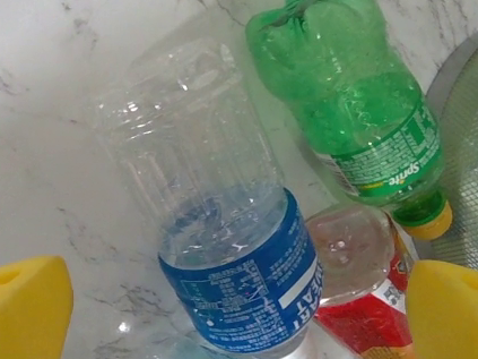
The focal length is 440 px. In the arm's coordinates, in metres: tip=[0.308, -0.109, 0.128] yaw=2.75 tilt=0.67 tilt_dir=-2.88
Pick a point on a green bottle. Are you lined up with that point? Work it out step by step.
Green bottle: at (322, 53)
Spot straight below the gripper: (97, 180)
Offset right in the picture ≈ 0.080 m
Offset up in the picture ≈ 0.055 m
Picture right, in the arm's axes = (cos(yaw), sin(yaw)) = (cos(2.75), sin(2.75)) = (-0.924, 0.382)
Picture up, in the arm's axes = (-sin(yaw), cos(yaw)) = (-0.382, -0.924)
Move = offset right × picture right + offset up × picture up = 0.080 × (-0.924, 0.382) + 0.055 × (-0.382, -0.924) = (-0.095, -0.020) m
Target = tip + move = (0.308, -0.109) + (-0.095, -0.020) = (0.213, -0.129) m
Distance to move = √((-0.095)² + (-0.020)²) = 0.097 m
Lined up (within 0.02 m)? 0.097 ≥ 0.02, so no
